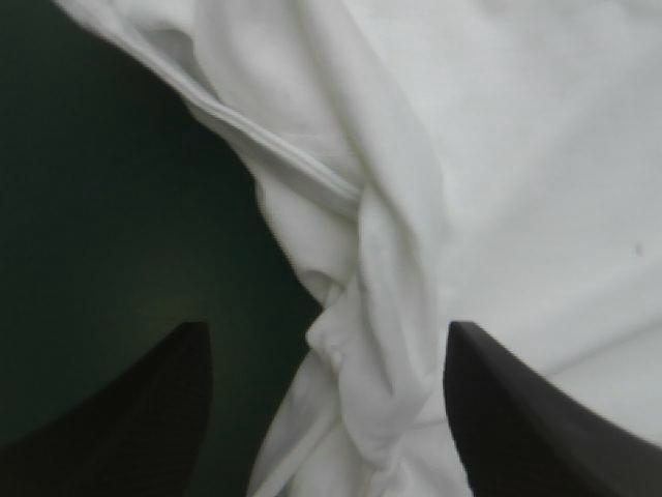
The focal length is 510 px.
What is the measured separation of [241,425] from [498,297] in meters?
0.123

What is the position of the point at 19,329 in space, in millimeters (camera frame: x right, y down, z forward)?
(-135, 47, 228)

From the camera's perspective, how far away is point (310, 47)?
5.77 inches

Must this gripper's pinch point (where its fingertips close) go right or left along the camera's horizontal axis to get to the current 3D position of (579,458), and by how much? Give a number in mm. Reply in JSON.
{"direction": "right", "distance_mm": 31}

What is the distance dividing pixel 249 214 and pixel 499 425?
0.465 feet

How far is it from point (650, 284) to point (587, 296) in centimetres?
2.3

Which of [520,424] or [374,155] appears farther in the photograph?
[374,155]

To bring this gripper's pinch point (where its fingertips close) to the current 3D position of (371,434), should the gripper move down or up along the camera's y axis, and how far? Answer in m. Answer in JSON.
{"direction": "down", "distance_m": 0.034}

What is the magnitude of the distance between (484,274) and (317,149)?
8.9 cm

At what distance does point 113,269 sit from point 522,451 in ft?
0.614

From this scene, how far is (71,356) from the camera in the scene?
0.228 meters

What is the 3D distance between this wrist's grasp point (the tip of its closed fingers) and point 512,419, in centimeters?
4.7

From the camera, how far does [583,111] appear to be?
0.189 metres

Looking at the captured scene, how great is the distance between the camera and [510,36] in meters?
0.186

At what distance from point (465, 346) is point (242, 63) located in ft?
0.325

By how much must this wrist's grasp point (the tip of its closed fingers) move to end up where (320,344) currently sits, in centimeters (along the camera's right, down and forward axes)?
(-0.4, 1.0, 5.7)

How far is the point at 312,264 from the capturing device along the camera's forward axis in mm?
192

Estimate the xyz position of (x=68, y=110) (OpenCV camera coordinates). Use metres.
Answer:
(-0.105, -0.046, 0.211)

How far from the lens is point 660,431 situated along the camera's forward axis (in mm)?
207

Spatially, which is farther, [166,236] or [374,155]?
[166,236]

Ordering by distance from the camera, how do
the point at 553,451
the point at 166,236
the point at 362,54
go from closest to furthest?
1. the point at 553,451
2. the point at 362,54
3. the point at 166,236

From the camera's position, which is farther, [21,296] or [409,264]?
[21,296]

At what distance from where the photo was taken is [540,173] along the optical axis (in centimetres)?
19.3

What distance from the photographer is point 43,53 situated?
0.208m

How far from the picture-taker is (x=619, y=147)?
190 mm

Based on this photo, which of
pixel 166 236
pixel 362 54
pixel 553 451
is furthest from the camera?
pixel 166 236

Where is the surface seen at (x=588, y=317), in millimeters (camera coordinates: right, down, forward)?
(102, 37, 201)
